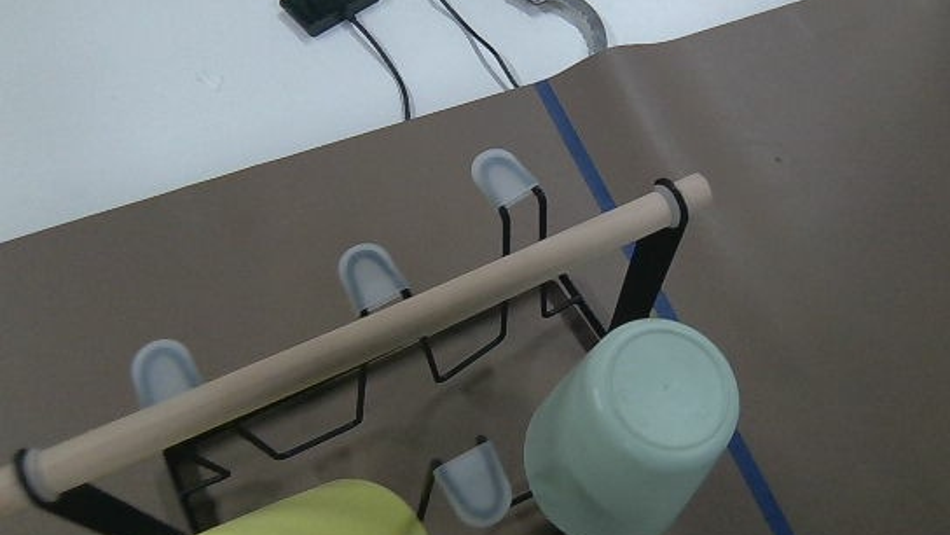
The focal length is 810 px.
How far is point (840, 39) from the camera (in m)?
0.581
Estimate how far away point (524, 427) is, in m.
0.438
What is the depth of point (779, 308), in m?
0.482
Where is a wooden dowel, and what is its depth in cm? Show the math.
Location: (365, 333)
Endpoints: (32, 479), (673, 210)
Size in pixels = sqrt((673 - 32)^2 + (479 - 210)^2) = 695 px
Real size: about 22.1 cm
Distance = focal length * real size / size in pixels = 810 * 22.1 / 695 = 25.8 cm
